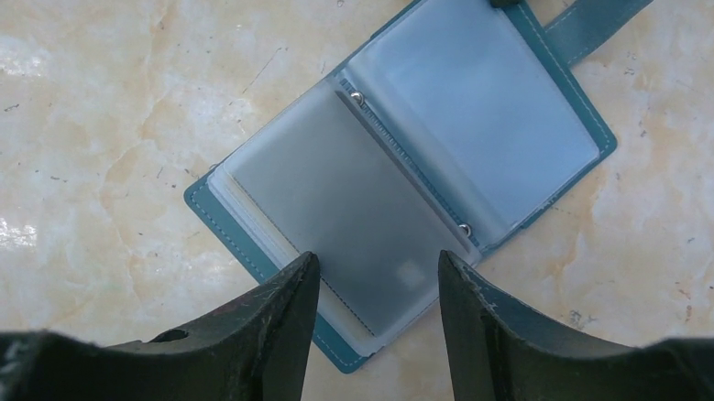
Is the teal card holder near (427, 150) to the gripper's left or to its right?
Right.
What forward advance puts the fingertips level with the teal card holder near (427, 150) (millimeters)?
About 39 mm.
